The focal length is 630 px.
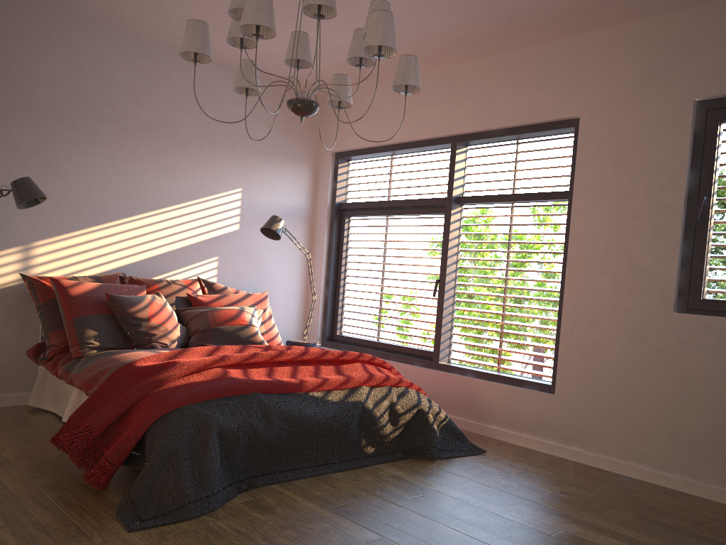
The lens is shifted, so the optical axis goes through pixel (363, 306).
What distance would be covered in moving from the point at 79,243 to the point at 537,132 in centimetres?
356

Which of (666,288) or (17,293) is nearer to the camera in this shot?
(666,288)

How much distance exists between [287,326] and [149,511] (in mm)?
3583

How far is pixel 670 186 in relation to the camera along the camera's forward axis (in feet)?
12.7

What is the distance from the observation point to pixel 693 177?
12.5 feet

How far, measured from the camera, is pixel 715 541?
9.85 ft

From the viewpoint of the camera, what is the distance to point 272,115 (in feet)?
19.5

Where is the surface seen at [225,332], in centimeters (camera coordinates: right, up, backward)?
(-101, -19, -459)

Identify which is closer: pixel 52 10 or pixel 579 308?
pixel 579 308

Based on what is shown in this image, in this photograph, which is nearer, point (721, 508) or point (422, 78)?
point (721, 508)

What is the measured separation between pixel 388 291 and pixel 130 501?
11.4 feet

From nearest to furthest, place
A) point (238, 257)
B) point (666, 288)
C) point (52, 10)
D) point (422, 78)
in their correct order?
point (666, 288) < point (52, 10) < point (422, 78) < point (238, 257)

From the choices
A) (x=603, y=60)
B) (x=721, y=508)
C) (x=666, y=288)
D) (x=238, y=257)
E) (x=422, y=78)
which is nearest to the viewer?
(x=721, y=508)

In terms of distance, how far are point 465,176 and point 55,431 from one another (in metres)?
3.60

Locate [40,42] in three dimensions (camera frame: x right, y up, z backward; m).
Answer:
(-2.33, 1.91, -4.54)

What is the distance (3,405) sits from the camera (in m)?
4.56

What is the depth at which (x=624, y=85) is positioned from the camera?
4.09m

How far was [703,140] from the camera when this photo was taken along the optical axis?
3779 millimetres

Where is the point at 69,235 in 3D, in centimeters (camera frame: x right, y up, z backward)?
(-223, 54, -479)

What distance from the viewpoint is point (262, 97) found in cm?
585

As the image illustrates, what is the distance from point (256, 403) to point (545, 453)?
2205mm

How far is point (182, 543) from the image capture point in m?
2.55

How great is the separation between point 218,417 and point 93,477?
2.06 feet
